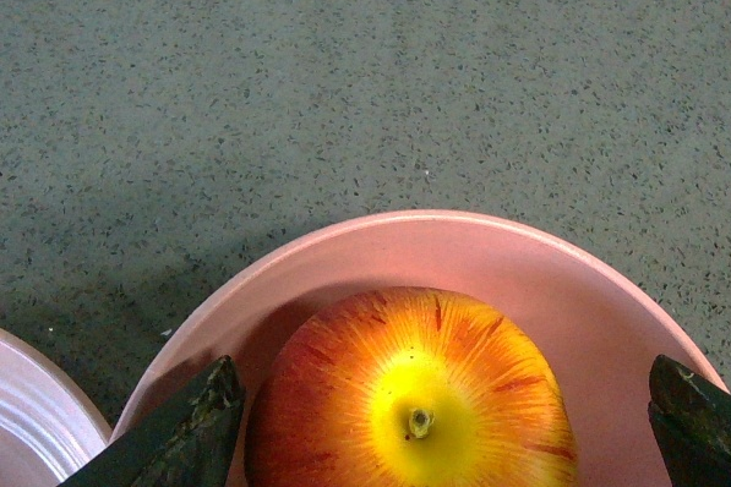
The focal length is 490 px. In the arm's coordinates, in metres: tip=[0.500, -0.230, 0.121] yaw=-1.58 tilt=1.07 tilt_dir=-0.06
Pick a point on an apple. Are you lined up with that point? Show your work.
Apple: pixel (416, 419)
Where the gripper would land if it went straight down: (434, 363)
Offset right in the image ≈ -0.005 m
Offset up in the image ≈ -0.013 m
Image right, in the arm's axes = (cos(yaw), sin(yaw)) = (cos(-1.58), sin(-1.58)) = (-0.009, -1.000)
Image up, in the arm's axes = (-sin(yaw), cos(yaw)) = (1.000, -0.009)
Move = offset right × image right + offset up × image up = -0.005 × (-0.009, -1.000) + (-0.013) × (1.000, -0.009) = (-0.013, 0.005) m
New position = tip + move = (0.500, -0.230) + (-0.013, 0.005) = (0.487, -0.225) m
Length of the move = √((-0.013)² + 0.005²) = 0.014 m
Lined up (within 0.02 m)? 0.014 < 0.02, so yes
